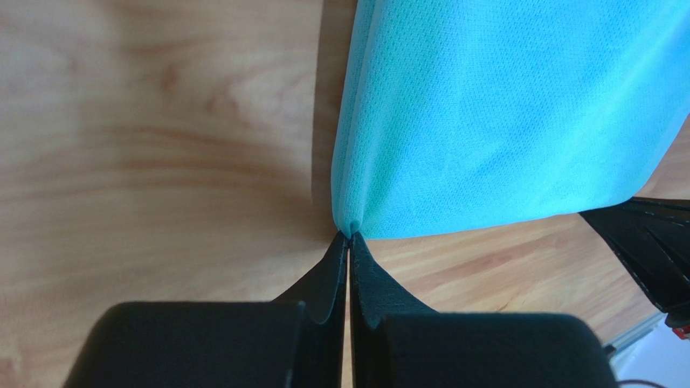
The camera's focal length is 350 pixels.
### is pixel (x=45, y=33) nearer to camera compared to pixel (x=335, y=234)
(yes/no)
Yes

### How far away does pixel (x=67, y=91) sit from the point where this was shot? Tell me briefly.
It's roughly 8.4 cm from the lens.

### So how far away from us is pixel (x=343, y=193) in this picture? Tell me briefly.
It's 13.3 cm away.

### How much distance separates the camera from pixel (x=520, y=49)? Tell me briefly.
13.7 cm.

